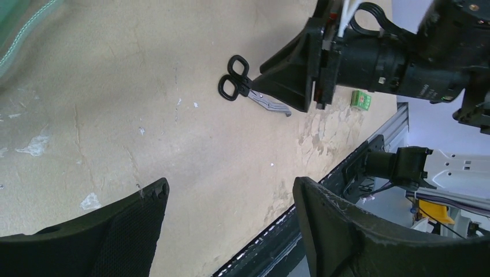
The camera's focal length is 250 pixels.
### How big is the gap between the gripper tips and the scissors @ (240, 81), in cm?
22 cm

